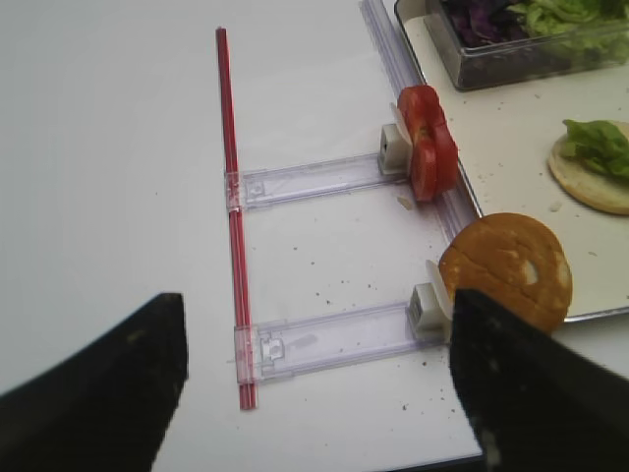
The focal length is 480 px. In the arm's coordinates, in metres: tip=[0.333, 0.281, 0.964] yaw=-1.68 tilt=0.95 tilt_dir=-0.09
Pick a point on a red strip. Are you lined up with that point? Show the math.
Red strip: pixel (237, 233)
Going straight down, the gripper lands at: (328, 445)
Gap right in the image ≈ -0.068 m
Gap up in the image ≈ 0.155 m
Image right, in the arm's axes = (cos(yaw), sin(yaw)) = (cos(-1.68), sin(-1.68)) = (-0.109, -0.994)
Image up, in the arm's axes = (-sin(yaw), cos(yaw)) = (0.994, -0.109)
Move = gap right × image right + gap up × image up = -0.068 × (-0.109, -0.994) + 0.155 × (0.994, -0.109) = (0.161, 0.051) m
Target = tip + move = (0.333, 0.281) + (0.161, 0.051) = (0.494, 0.332) m
Length of the move = √(0.161² + 0.051²) = 0.169 m
Lined up (within 0.02 m)? 0.169 ≥ 0.02, so no
